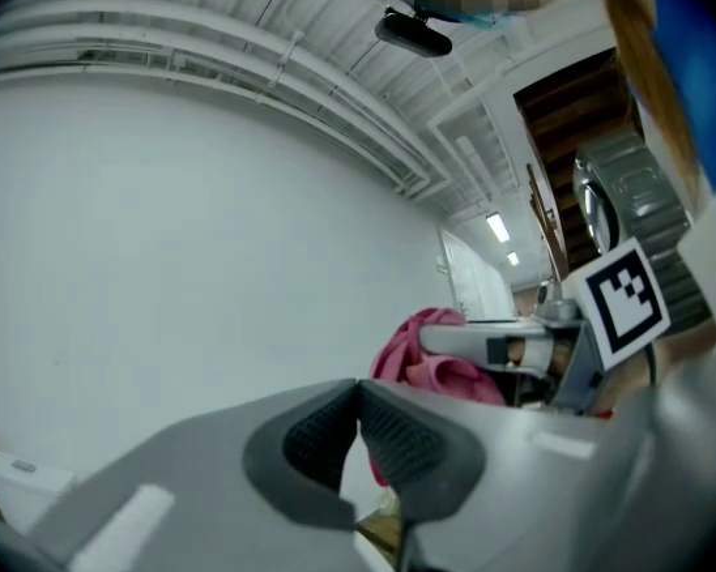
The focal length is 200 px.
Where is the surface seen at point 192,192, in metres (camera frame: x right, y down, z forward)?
(-0.755, -0.427, 0.687)

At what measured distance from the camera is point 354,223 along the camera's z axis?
135.8cm

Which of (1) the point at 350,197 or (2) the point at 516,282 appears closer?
(1) the point at 350,197

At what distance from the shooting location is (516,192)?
7.025 ft

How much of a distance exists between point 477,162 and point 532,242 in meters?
3.572

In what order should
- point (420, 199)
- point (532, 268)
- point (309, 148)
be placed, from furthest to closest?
point (532, 268) → point (420, 199) → point (309, 148)

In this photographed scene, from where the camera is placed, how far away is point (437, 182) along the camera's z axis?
1900 millimetres

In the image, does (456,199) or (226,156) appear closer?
(226,156)

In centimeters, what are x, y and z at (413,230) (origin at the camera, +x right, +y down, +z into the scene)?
(56.6, -56.3, 192.5)

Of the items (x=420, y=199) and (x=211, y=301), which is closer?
(x=211, y=301)

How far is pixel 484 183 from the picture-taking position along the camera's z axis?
199.3 centimetres

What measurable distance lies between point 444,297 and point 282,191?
184.1 cm

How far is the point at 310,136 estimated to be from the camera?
1.282 m

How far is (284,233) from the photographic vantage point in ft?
3.190

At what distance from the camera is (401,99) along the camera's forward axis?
1.255m

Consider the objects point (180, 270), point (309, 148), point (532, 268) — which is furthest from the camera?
point (532, 268)

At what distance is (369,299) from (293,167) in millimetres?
988

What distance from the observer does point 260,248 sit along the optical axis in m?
0.870

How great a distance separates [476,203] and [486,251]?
2.296 meters

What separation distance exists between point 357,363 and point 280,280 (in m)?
0.621

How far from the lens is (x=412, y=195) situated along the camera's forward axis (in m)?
2.033

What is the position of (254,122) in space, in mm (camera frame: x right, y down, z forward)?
(-676, -1078, 969)

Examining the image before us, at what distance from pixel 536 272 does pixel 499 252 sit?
1.863 meters
